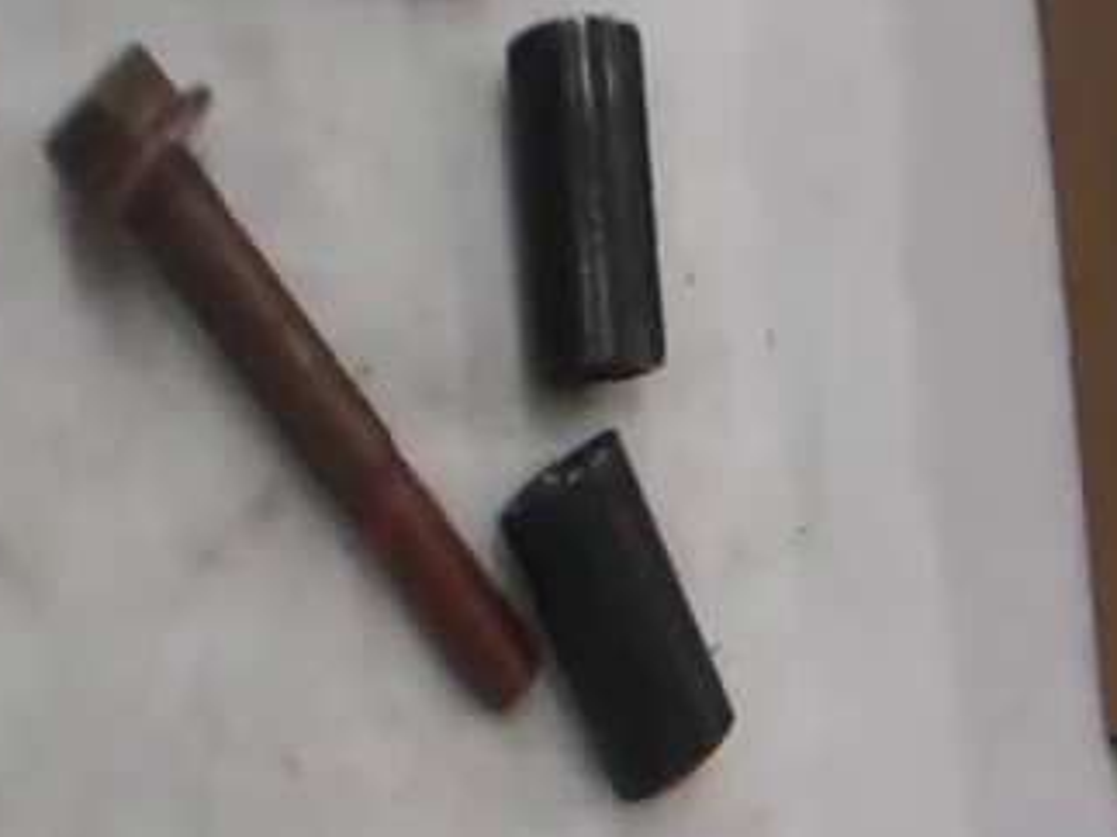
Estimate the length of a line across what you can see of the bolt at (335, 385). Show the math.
Real size ≈ 7.1 cm
Edge pixels: (94, 84), (511, 605)
Size in the image = √((511 − 94)² + (605 − 84)²) = 667 px
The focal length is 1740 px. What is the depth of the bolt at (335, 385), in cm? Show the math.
Depth = focal length × real size / size in the image = 1740 × 7.1 / 667 = 18.5 cm
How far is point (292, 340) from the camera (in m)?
0.193
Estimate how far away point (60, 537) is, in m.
0.190
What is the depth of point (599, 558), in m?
0.204
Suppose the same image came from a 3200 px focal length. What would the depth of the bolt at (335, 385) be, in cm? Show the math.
Depth = focal length × real size / size in the image = 3200 × 7.1 / 667 = 34.1 cm
